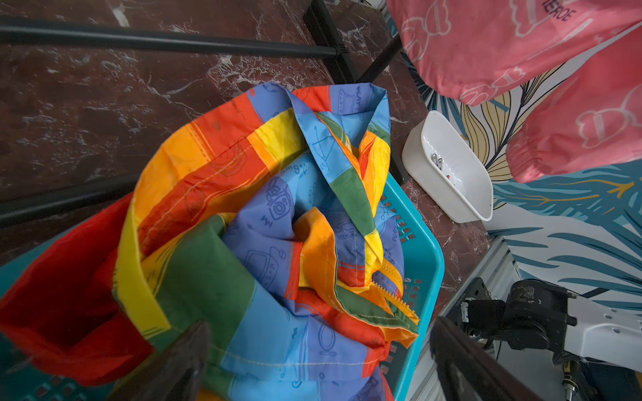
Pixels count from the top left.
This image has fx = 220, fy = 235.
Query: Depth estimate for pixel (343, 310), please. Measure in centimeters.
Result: 15.5 cm
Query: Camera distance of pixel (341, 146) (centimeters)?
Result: 19.0 cm
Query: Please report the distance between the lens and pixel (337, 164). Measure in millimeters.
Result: 181 mm
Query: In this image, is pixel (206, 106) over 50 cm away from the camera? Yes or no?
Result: No
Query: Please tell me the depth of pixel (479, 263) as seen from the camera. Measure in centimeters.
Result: 53.7 cm
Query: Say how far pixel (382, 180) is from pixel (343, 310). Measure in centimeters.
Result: 12.8 cm
